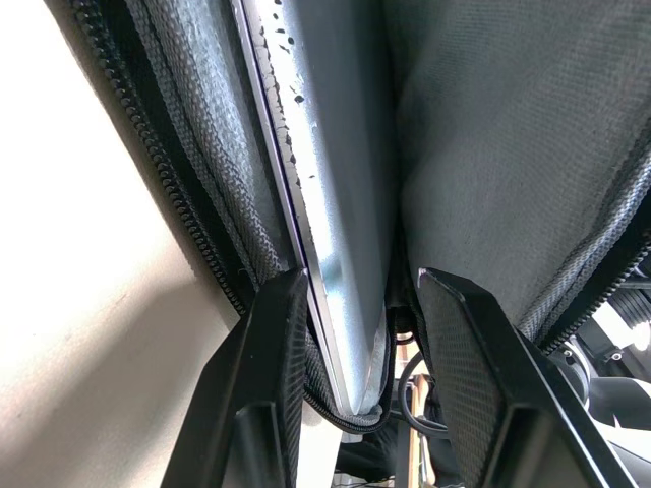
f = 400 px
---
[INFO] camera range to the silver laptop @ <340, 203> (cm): 11
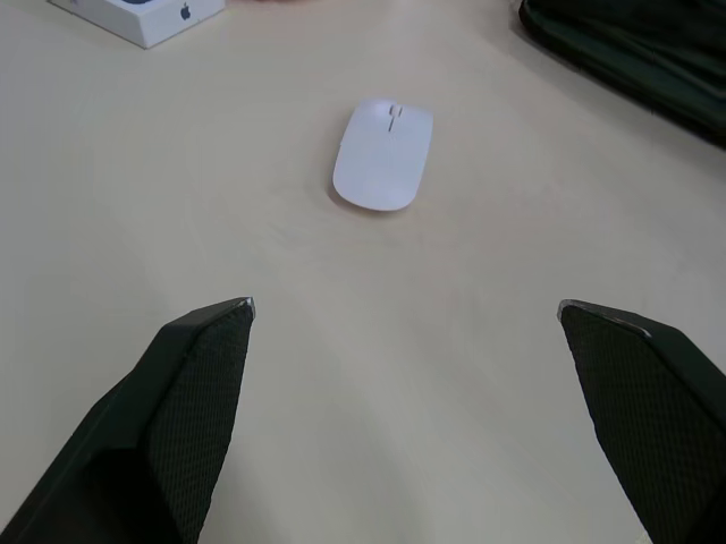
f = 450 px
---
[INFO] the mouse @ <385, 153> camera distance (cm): 29
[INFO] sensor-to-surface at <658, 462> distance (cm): 7
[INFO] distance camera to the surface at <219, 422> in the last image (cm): 8
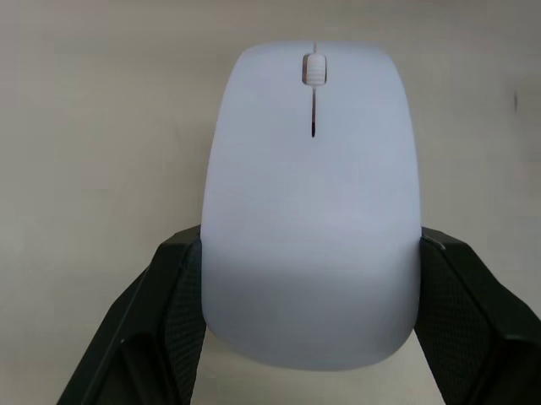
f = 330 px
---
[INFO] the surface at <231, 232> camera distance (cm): 8
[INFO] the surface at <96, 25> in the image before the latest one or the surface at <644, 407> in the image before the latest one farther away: surface at <96, 25> in the image before the latest one
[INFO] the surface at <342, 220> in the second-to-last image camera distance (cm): 25
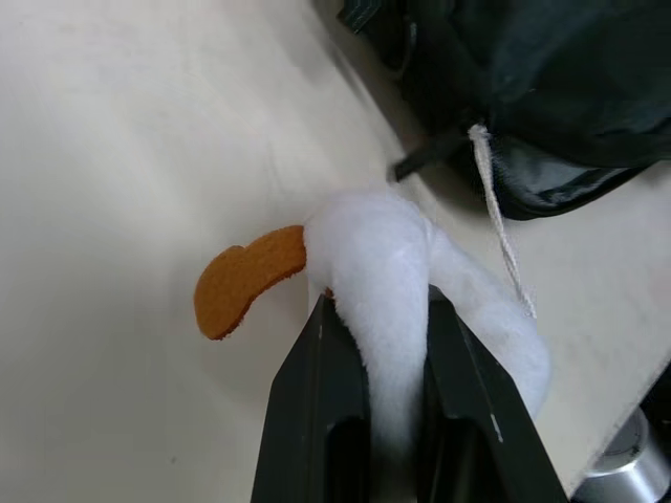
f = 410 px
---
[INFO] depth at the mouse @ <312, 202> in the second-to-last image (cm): 8
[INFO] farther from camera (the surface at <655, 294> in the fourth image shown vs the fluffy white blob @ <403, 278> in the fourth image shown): surface at <655, 294> in the fourth image shown
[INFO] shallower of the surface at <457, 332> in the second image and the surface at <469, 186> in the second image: surface at <457, 332> in the second image
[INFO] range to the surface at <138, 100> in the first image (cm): 7
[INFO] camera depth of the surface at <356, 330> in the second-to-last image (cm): 8
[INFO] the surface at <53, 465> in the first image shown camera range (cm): 7
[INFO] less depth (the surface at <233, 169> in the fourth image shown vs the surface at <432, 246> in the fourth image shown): surface at <432, 246> in the fourth image shown
